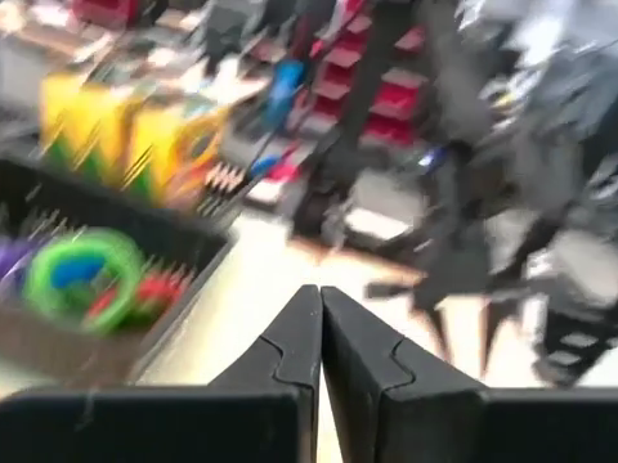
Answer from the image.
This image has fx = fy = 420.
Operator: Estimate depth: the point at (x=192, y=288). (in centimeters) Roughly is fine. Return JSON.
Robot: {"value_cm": 18}
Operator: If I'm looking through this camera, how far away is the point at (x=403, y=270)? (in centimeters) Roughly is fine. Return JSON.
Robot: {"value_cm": 73}
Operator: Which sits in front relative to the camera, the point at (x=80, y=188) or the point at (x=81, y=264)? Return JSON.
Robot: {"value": "point at (x=81, y=264)"}
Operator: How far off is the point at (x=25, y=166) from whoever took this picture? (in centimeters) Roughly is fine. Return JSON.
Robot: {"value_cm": 24}
